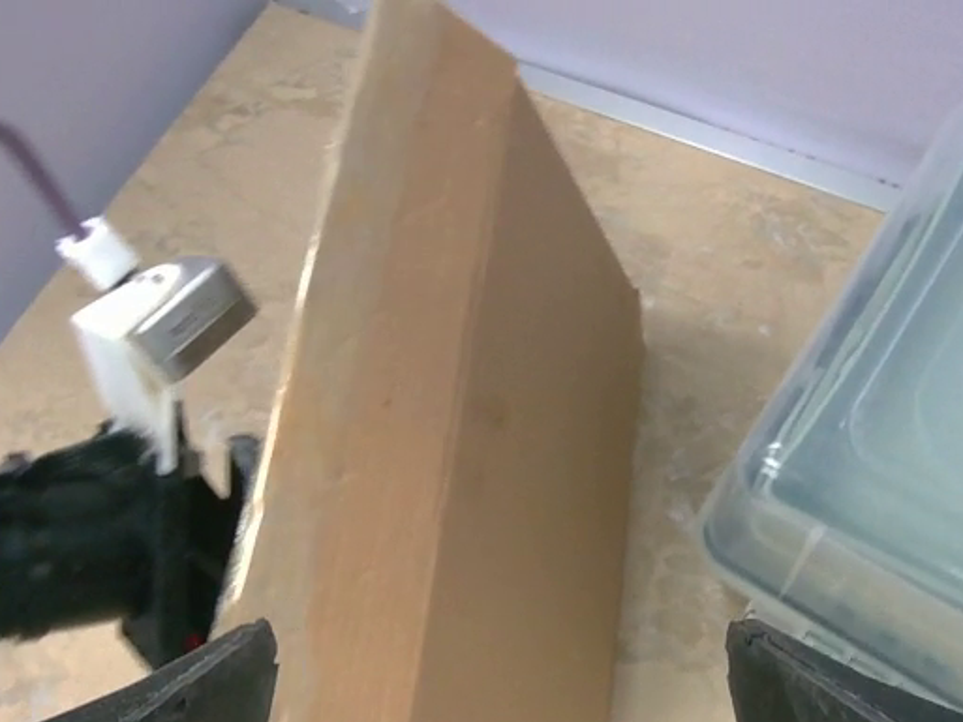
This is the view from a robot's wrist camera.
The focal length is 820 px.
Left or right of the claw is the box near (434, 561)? left
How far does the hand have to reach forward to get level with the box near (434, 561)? 73 mm
